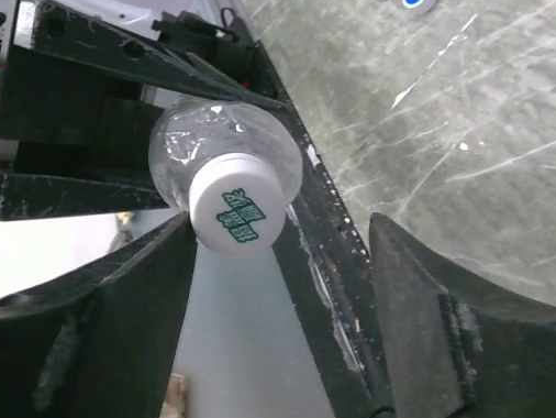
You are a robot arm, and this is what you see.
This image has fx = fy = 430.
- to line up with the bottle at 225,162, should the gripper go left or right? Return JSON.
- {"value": "left"}
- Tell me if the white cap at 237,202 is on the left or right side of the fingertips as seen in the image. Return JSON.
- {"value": "left"}
